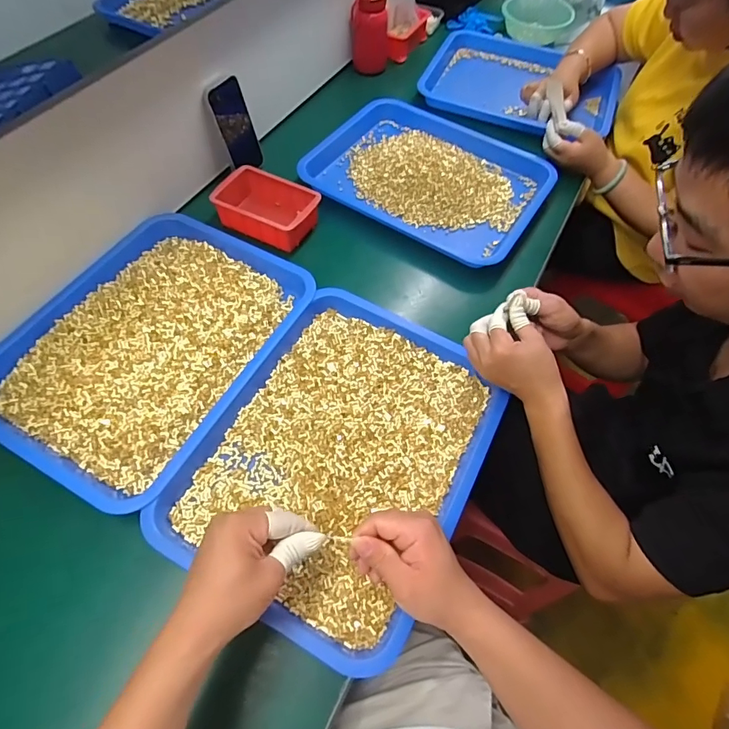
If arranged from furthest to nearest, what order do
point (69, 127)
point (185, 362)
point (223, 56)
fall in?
1. point (223, 56)
2. point (69, 127)
3. point (185, 362)

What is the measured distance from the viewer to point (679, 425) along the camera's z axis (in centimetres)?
49.4

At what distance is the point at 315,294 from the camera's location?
620 mm

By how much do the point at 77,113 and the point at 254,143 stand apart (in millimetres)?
260

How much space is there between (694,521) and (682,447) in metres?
0.115

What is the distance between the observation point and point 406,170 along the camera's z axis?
0.751 m

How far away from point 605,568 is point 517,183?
64.0cm

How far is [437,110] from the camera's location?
2.996 ft

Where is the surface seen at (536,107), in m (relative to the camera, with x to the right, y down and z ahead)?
(0.324, -0.485, 0.843)

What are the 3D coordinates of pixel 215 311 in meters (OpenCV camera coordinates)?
(-0.202, -0.072, 0.607)

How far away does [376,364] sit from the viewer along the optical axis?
0.595 m

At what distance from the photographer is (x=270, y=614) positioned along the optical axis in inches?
17.03

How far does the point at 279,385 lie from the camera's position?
1.878 ft

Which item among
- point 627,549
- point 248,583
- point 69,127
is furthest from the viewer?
point 69,127

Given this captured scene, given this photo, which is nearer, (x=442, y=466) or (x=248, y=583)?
(x=248, y=583)

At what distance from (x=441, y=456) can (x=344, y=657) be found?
23.1 centimetres

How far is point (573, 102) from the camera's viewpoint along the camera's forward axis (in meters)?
0.839

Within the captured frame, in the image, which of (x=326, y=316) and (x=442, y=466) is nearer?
(x=442, y=466)

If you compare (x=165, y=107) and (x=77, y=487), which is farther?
(x=165, y=107)

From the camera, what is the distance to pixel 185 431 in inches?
21.02

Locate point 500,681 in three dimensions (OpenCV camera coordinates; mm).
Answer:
(114, 265, 375)

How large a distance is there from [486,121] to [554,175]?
237mm

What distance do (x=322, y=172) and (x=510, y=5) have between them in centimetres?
68.4
